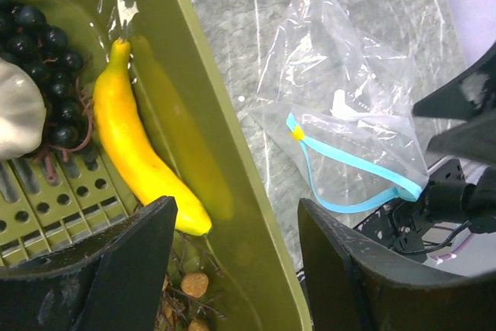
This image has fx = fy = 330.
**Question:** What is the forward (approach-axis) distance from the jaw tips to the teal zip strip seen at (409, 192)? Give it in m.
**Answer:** Approximately 0.194 m.

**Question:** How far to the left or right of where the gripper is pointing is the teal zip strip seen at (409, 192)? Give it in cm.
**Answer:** About 24.2 cm to the right.

